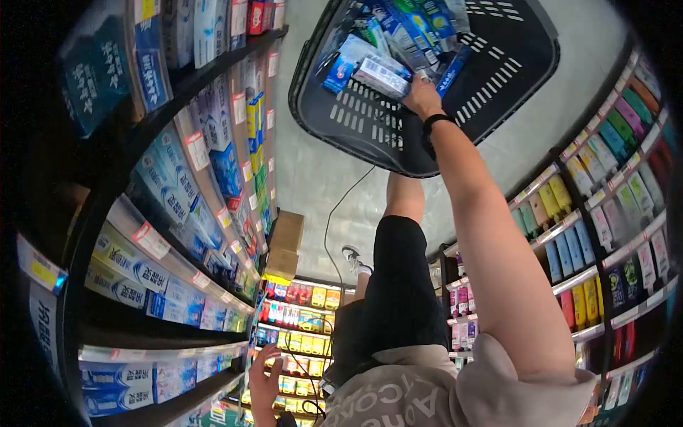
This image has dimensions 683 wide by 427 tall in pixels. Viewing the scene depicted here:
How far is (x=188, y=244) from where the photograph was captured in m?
0.481

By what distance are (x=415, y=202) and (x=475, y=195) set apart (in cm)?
38.4

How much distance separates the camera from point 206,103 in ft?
1.267

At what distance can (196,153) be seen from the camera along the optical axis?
353mm

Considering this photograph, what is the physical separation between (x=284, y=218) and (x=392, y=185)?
96.1cm

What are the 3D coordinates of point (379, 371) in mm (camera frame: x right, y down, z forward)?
(56, 242, 269)

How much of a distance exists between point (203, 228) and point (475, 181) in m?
0.589

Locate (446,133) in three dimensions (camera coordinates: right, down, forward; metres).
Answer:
(0.178, -0.140, 0.328)

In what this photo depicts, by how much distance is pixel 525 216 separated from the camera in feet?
2.918

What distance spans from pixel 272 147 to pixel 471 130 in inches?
31.93

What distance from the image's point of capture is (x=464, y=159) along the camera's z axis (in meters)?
0.275

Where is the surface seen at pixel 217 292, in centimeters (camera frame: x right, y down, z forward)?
(-40.1, 25.0, 59.0)

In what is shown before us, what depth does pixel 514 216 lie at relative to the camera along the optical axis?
3.056ft

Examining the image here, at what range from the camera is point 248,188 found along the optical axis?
76.8 centimetres

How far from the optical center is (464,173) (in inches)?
10.42

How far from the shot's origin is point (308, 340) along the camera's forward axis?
2.310 m
